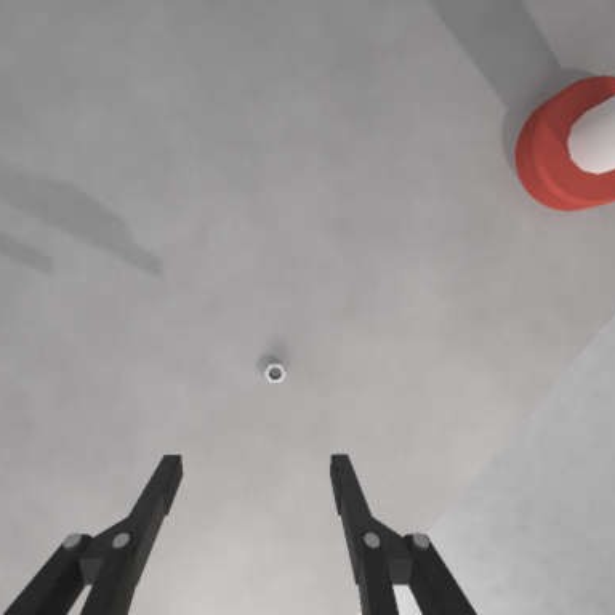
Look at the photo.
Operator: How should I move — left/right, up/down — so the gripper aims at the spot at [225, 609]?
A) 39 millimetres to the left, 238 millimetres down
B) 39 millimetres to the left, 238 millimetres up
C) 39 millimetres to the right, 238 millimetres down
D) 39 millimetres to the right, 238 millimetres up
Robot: A)
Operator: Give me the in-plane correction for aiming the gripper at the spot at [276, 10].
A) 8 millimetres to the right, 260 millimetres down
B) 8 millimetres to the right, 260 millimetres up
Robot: B)
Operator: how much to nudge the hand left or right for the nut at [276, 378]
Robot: 8 millimetres to the right.
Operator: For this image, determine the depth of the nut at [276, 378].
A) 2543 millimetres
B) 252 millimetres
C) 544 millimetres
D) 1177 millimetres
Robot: B)
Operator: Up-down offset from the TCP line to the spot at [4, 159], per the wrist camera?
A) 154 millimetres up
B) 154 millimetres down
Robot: A)
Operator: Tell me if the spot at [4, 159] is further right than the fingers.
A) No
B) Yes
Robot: A)
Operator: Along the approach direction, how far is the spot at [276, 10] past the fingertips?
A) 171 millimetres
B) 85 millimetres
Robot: A)
